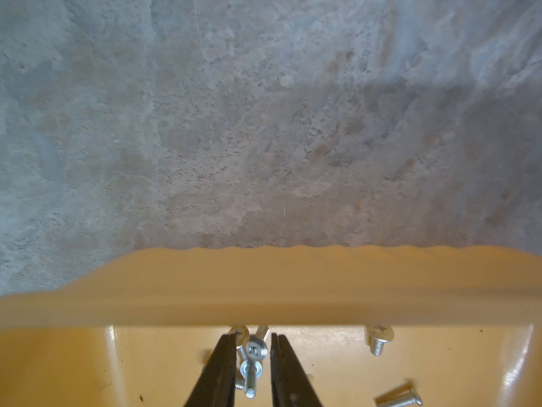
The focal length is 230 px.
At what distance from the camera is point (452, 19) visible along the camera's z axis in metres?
0.095

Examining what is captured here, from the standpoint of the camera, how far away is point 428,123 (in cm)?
10.1

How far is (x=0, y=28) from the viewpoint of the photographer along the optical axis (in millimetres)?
87

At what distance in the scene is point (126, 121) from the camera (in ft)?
0.315

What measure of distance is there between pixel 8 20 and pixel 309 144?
0.429 ft

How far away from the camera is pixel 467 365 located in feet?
0.396

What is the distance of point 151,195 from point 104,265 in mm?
39

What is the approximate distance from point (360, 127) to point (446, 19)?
0.046 meters

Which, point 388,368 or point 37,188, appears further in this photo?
point 388,368

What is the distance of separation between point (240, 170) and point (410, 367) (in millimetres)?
128

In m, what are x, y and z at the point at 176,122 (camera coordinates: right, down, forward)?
(-0.041, -0.033, 0.097)

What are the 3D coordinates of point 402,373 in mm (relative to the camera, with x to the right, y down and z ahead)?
(68, 82, 120)

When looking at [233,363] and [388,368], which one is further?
[388,368]

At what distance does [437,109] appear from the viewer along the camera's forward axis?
0.101 metres

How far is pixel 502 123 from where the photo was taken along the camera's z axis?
102 mm

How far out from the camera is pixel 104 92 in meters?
0.094
